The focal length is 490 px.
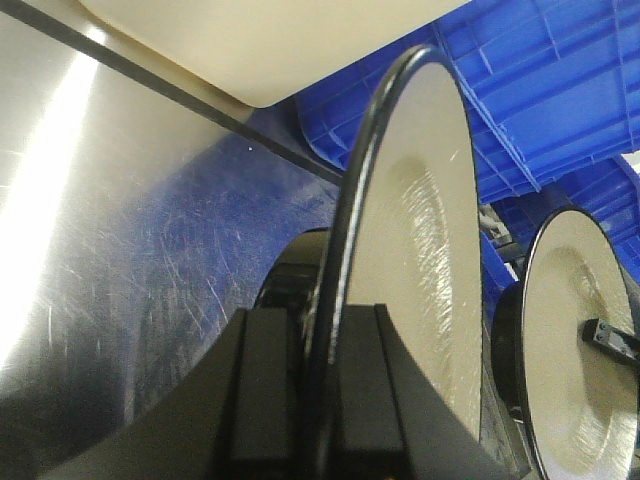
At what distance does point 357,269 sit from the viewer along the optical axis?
151mm

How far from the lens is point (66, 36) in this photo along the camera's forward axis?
1.009 feet

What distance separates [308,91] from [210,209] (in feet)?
0.708

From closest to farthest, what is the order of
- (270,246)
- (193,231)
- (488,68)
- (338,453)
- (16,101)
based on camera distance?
1. (338,453)
2. (16,101)
3. (193,231)
4. (270,246)
5. (488,68)

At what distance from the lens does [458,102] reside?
0.189 meters

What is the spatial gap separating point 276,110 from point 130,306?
0.922ft

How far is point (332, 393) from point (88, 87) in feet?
0.946

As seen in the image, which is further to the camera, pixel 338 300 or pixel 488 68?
pixel 488 68

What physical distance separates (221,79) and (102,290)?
8.20 inches

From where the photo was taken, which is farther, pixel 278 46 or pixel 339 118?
pixel 339 118

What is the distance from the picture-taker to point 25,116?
0.263 m

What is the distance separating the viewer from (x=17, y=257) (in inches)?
9.10

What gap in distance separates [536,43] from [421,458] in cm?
46.4

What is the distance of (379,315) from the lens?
0.332ft

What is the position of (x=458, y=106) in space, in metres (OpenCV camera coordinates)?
(0.059, -0.043, 0.191)

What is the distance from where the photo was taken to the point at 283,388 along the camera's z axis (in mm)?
81

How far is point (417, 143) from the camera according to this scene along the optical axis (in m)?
0.178

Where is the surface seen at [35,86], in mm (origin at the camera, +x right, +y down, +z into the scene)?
(-151, -72, 276)

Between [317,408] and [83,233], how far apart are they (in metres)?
0.222

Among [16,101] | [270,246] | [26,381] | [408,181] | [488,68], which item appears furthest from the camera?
[488,68]

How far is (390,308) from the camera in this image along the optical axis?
0.178 metres

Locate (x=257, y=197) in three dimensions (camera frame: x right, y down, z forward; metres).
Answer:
(-0.042, -0.016, 0.415)

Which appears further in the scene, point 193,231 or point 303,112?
point 303,112
